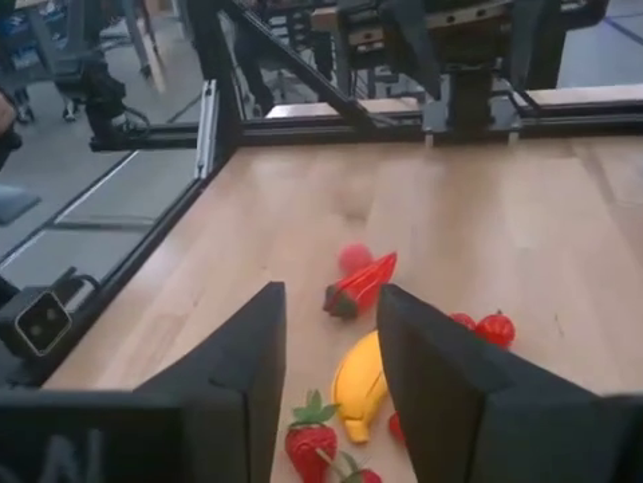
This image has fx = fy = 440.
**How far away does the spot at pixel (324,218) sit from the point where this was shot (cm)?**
51.0

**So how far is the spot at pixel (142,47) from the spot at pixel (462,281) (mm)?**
4832

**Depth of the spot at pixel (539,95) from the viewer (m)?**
0.690

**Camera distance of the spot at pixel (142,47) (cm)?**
432.2

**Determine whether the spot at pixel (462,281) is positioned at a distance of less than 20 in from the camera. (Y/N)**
Y

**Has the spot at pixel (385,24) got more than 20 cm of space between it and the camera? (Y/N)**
Y

